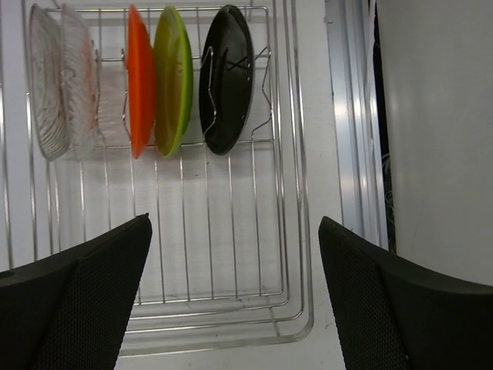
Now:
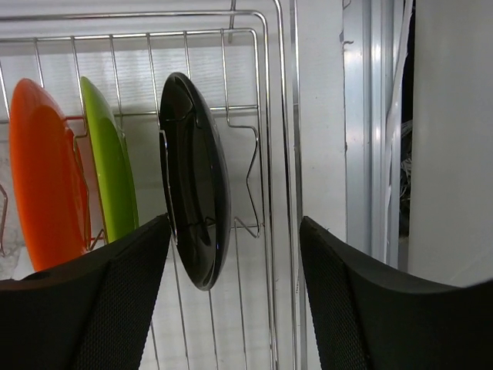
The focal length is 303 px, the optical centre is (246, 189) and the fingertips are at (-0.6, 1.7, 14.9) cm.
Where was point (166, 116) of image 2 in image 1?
[211, 35]
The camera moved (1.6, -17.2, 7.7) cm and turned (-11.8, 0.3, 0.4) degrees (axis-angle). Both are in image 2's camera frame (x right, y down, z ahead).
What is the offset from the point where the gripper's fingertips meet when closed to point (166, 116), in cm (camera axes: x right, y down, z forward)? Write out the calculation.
Match in image 1: (211, 35)
Lens distortion: small
Without the rotation = (211, 35) rotated by (11.8, -0.3, -0.4) degrees = (203, -54)
Parallax in y = -54 - 116 = -170 px
Pixels from centre = -54 - 189 = -243 px
Depth = (focal length * move down - pixels from centre * move ahead) / parallax = (303 * (-17.2) - (-243) * 7.7) / (-170) = (-5211.6 - (-1871.1)) / (-170) = -3340.5 / (-170) = 19.6 cm
Right of the camera = (x - centre x) * depth / focal length = (166 - 246) * 19.6 / 303 = -5.2 cm
Down from the camera = (y - centre y) * depth / focal length = (116 - 189) * 19.6 / 303 = -4.7 cm
Offset = (right, down, depth) - fingertips = (-5.2, -4.7, 19.6) - (-0.6, 1.7, 14.9) = (-4.6, -6.4, 4.7) cm
Between the fingers? no
